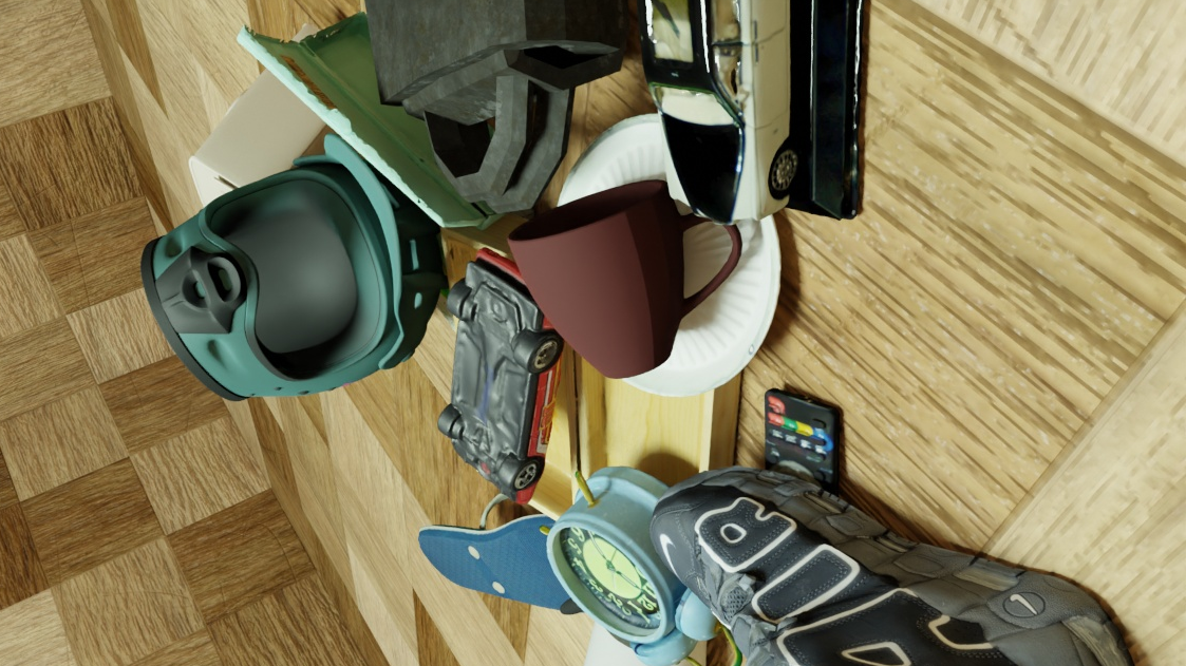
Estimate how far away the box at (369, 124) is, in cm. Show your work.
Opposite edges: (248, 27), (468, 227)
Real size ≈ 20.0 cm
Apparent size = √((468 − 248)² + (227 − 27)²) = 297 px
Focal length ≈ 970 px
Distance from the camera = focal length × real size / apparent size = 970 × 20.0 / 297 = 65.3 cm
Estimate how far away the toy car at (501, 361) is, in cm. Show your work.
Opposite edges: (513, 262), (498, 490)
Real size ≈ 15.8 cm
Apparent size = √((513 − 498)² + (490 − 262)²) = 228 px
Distance from the camera = focal length × real size / apparent size = 970 × 15.8 / 228 = 67.2 cm
